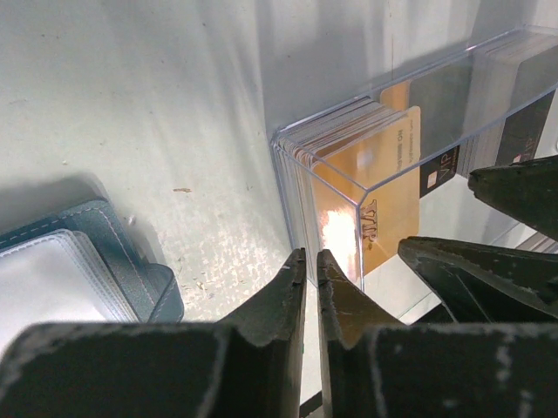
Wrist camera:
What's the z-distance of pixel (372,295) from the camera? Roughly 11.7 inches
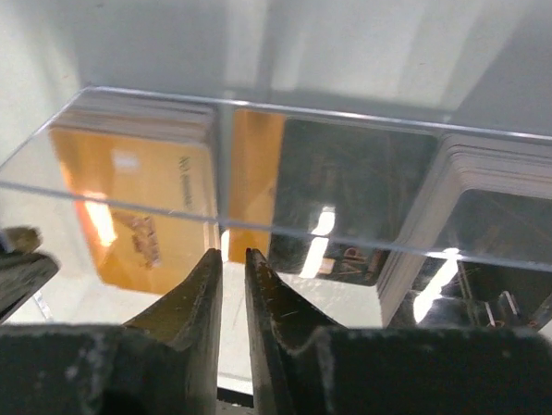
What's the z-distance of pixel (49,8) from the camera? Roughly 5.1 inches
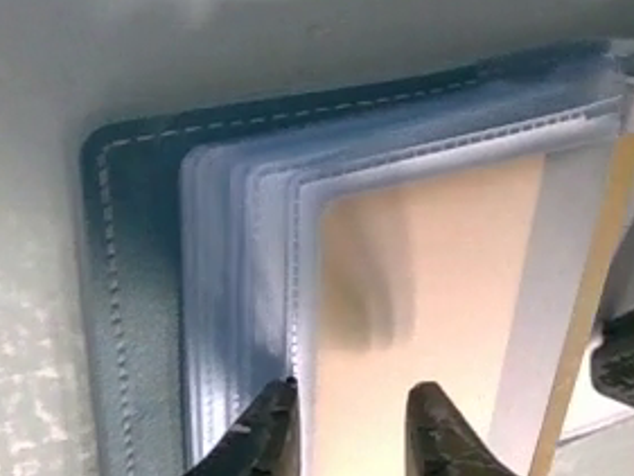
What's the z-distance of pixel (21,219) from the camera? Roughly 5.2 inches
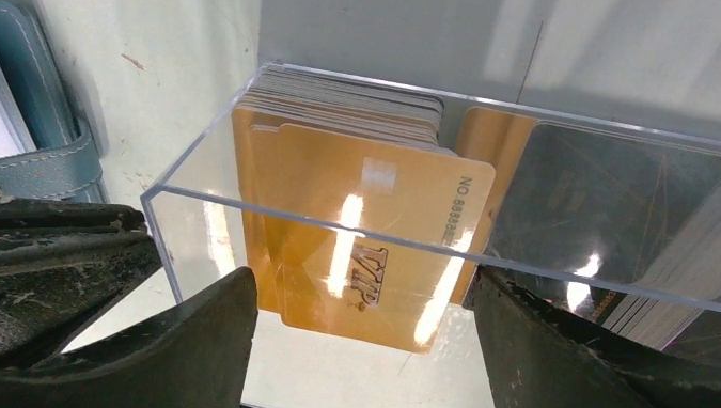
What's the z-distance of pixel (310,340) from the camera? Roughly 9.4 inches
